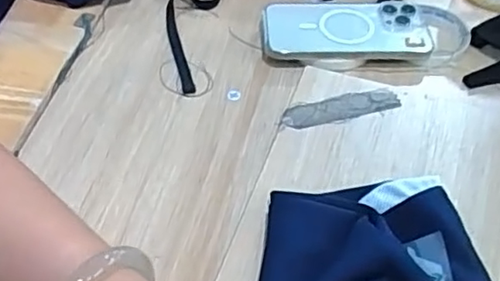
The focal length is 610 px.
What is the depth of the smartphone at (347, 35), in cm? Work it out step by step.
Opposite edges: (261, 33), (429, 31)
Actual size across the view ≈ 16.6 cm
Size in pixels = √((429 - 261)² + (33 - 31)²) = 168 px
Distance = focal length · actual size / size in pixels = 610 · 16.6 / 168 = 60.3 cm
